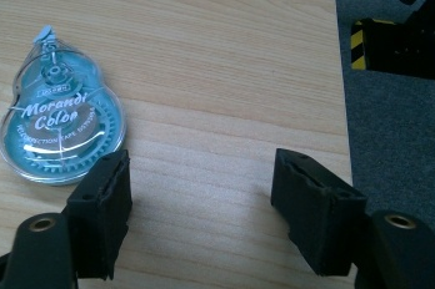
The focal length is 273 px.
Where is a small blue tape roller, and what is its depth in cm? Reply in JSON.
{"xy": [64, 127], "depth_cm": 10.8}
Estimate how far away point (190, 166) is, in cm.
11.8
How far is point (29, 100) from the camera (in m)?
0.117
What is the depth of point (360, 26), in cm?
121.7
